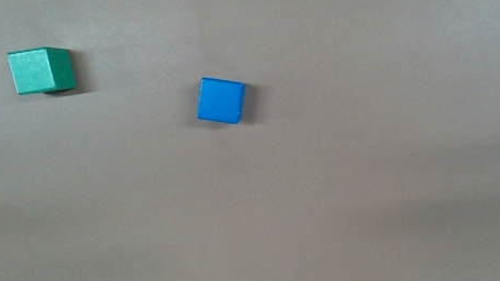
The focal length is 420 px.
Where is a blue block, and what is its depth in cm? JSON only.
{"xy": [221, 97], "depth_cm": 49.8}
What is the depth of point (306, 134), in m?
0.556
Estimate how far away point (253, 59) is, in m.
0.537
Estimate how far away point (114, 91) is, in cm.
54.5
